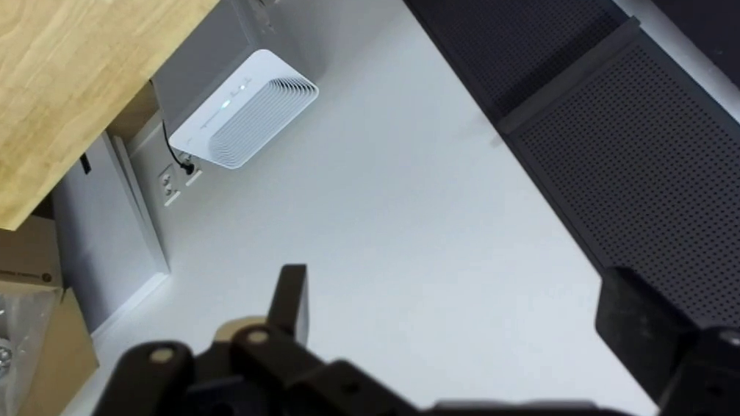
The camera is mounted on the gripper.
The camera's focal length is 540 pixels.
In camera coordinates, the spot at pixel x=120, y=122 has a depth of 74 inches.
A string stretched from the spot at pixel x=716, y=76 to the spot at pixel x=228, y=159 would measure 44 inches.
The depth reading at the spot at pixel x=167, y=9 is 33 inches.
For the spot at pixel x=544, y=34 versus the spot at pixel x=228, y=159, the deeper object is the spot at pixel x=228, y=159.
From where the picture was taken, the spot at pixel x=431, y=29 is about 51 inches away.
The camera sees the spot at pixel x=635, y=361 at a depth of 6 inches.
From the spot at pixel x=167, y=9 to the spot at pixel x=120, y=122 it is 47 inches.
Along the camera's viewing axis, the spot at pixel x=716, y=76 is 37 inches out.
